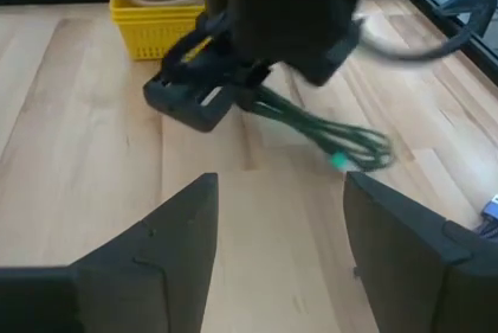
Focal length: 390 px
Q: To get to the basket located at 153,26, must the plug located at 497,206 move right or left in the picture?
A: left
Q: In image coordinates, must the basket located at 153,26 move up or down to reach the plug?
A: down
